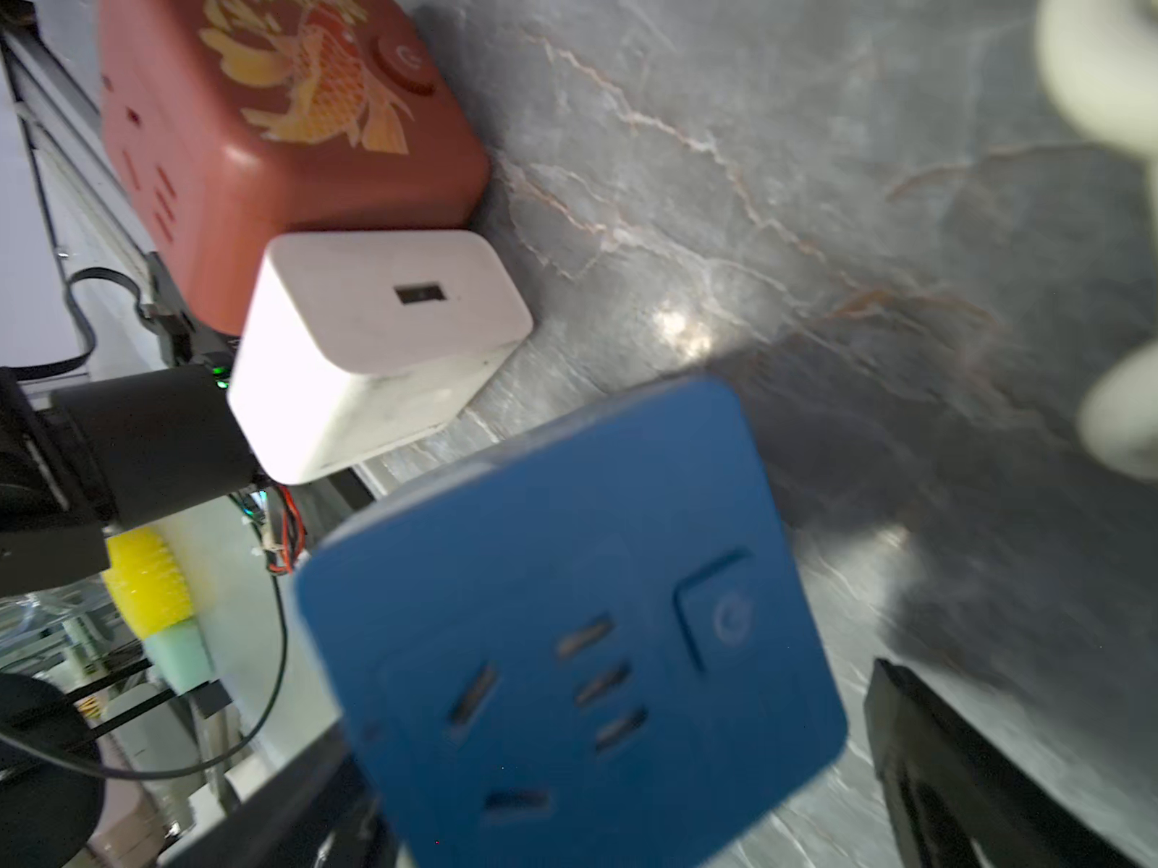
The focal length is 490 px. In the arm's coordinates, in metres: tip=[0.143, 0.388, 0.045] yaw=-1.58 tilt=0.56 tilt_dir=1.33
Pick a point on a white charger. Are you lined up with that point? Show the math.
White charger: pixel (389, 320)
Where the gripper would land: (720, 595)
Gap right in the picture ≈ -0.064 m
Gap up in the picture ≈ 0.064 m
Picture right, in the arm's axes = (cos(yaw), sin(yaw)) = (cos(-1.58), sin(-1.58)) = (-0.009, -1.000)
Picture up, in the arm's axes = (-sin(yaw), cos(yaw)) = (1.000, -0.009)
Move = gap right × picture right + gap up × picture up = -0.064 × (-0.009, -1.000) + 0.064 × (1.000, -0.009) = (0.065, 0.063) m
Target = tip + move = (0.143, 0.388) + (0.065, 0.063) = (0.208, 0.451) m
Length of the move = √(0.065² + 0.063²) = 0.091 m
Lined up (within 0.02 m)? 0.091 ≥ 0.02, so no
